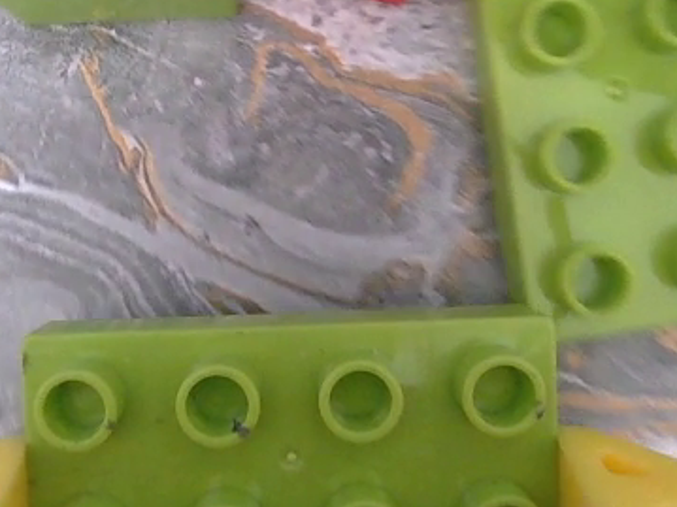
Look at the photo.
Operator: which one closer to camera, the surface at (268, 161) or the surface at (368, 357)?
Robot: surface at (368, 357)
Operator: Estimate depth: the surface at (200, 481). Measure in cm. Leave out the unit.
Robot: 8.6
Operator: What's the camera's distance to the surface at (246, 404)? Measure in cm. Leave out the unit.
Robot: 8.5
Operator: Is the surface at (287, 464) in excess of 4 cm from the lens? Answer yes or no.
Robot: yes
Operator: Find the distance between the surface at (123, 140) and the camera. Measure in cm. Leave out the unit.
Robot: 10.4
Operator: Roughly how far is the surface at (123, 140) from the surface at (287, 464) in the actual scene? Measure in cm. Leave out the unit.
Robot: 5.1
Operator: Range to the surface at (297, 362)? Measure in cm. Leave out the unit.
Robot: 8.5
